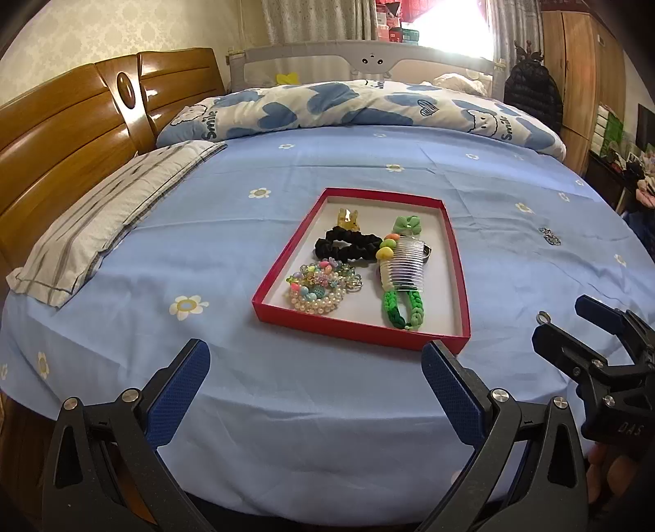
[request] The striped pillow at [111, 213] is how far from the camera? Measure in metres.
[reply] 0.412 m
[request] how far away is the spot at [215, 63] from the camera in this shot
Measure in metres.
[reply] 1.189 m
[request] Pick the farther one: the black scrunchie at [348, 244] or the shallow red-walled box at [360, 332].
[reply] the black scrunchie
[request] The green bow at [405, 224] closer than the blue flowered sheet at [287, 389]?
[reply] no
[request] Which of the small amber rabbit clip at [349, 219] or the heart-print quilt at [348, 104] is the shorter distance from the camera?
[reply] the small amber rabbit clip
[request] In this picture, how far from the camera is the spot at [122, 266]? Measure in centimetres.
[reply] 34.5 cm
